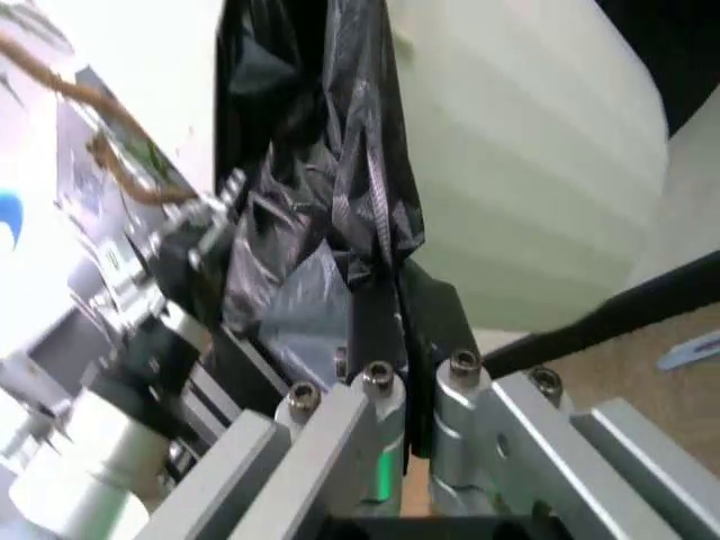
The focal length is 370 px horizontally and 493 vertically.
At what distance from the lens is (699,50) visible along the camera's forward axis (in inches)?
13.17

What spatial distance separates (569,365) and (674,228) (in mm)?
202

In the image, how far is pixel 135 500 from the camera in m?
0.217

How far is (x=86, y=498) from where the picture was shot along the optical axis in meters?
0.205

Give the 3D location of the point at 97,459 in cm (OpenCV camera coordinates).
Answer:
(-15.2, 8.2, 21.3)

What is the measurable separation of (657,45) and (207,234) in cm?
42.6

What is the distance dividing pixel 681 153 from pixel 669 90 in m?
0.082

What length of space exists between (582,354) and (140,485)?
0.592m

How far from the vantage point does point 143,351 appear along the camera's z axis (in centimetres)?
23.8

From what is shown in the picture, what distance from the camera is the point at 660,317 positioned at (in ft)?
1.614

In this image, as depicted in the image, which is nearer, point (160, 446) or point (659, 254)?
point (160, 446)

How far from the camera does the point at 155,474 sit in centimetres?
22.8

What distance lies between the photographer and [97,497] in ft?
0.679

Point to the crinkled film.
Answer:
(338, 191)

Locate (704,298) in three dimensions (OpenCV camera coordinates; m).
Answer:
(0.446, 0.025, 0.459)

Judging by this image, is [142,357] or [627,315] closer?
[142,357]

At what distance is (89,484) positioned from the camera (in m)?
0.208

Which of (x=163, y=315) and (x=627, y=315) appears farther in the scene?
(x=627, y=315)
